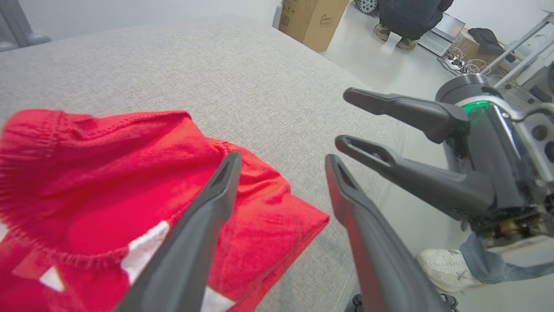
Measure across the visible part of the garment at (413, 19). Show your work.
Physical size ≈ 44.4 cm
Opposite edges: (380, 19), (440, 19)
Size in the image = 440 - 380 = 60 px
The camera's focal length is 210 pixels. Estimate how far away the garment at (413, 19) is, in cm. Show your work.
Depth = focal length × physical size / size in the image = 210 × 44.4 / 60 = 155.4 cm
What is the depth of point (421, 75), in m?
1.546
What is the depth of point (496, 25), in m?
2.029
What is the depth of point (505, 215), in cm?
9.2
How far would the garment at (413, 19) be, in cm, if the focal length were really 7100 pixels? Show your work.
Depth = focal length × physical size / size in the image = 7100 × 44.4 / 60 = 5254.0 cm
